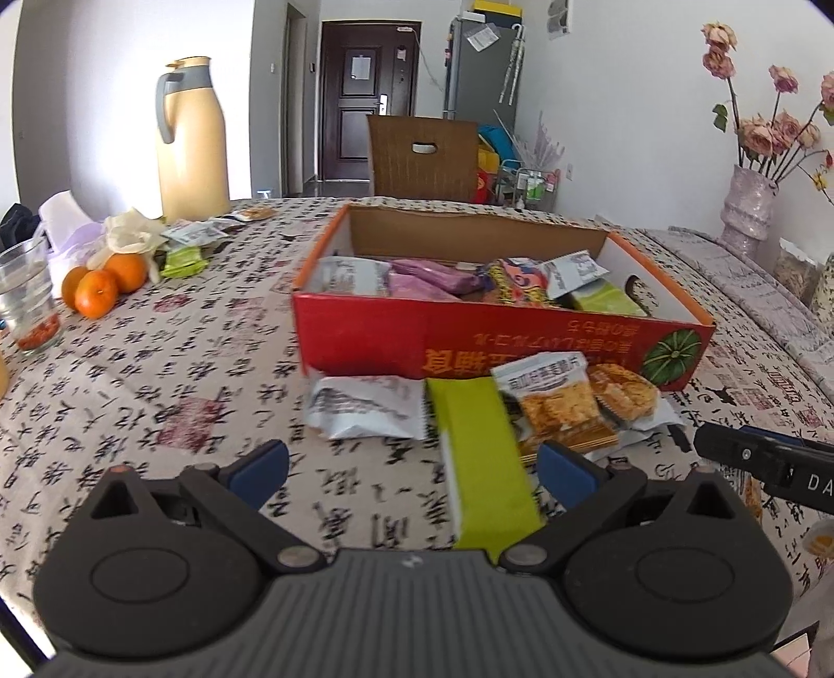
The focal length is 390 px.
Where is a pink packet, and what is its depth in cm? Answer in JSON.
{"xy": [441, 276], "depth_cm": 35.4}
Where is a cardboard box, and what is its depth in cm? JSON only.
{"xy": [345, 335], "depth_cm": 25.0}
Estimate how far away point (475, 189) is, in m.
1.26
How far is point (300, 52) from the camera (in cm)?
300.1
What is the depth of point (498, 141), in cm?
245.2
